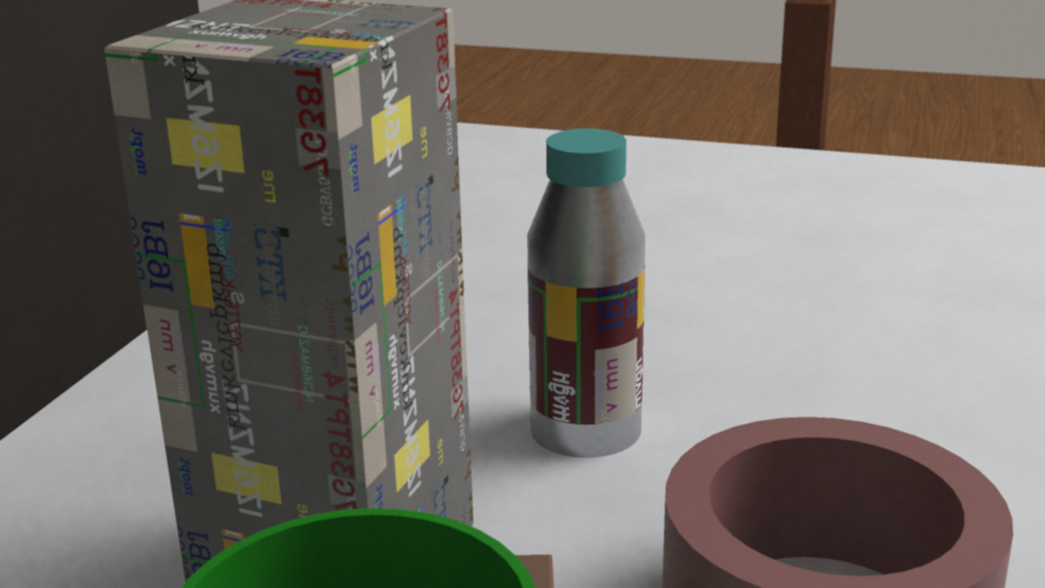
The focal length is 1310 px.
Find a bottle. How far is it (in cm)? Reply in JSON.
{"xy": [586, 300], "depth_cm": 48.8}
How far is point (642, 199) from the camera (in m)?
0.783
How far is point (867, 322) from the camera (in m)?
0.624
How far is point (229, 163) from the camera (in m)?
0.349
